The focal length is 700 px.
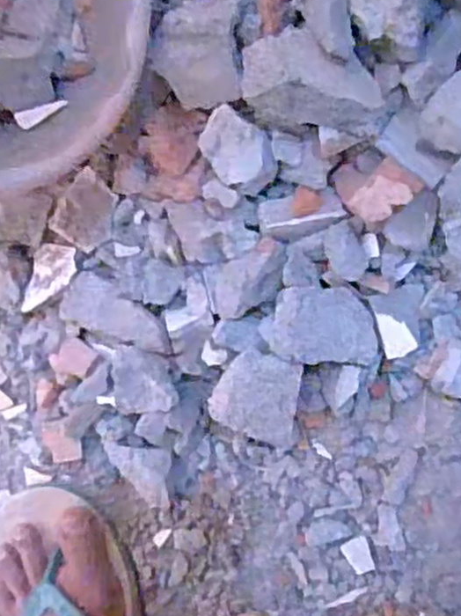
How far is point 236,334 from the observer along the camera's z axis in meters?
0.479

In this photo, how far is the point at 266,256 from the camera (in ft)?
1.525

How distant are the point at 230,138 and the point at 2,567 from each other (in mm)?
346

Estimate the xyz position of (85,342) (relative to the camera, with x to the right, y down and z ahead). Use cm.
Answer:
(-10.4, 2.6, 52.3)

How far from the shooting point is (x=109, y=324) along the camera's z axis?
49.5 centimetres

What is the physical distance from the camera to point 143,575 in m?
0.532

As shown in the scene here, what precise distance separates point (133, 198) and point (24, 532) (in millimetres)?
254

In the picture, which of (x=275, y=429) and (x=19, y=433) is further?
(x=19, y=433)

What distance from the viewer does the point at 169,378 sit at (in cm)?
49.9

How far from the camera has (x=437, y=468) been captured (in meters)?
0.482

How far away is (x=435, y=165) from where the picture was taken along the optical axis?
441 mm

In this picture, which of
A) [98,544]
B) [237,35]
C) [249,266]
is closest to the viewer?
[237,35]

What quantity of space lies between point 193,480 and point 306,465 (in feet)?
0.278

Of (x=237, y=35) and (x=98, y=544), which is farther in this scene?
(x=98, y=544)

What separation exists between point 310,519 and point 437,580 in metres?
0.102

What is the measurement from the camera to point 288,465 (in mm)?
507

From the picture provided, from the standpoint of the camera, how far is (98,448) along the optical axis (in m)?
0.531

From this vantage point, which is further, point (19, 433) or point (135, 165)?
point (19, 433)

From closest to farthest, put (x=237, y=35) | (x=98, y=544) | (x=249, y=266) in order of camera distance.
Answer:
(x=237, y=35) → (x=249, y=266) → (x=98, y=544)

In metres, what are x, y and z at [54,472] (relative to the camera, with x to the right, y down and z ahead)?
(-0.132, 0.125, 0.544)

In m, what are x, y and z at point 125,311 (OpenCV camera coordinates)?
(-0.071, 0.002, 0.491)

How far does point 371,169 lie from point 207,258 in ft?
0.408

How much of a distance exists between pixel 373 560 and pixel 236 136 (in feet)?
1.030
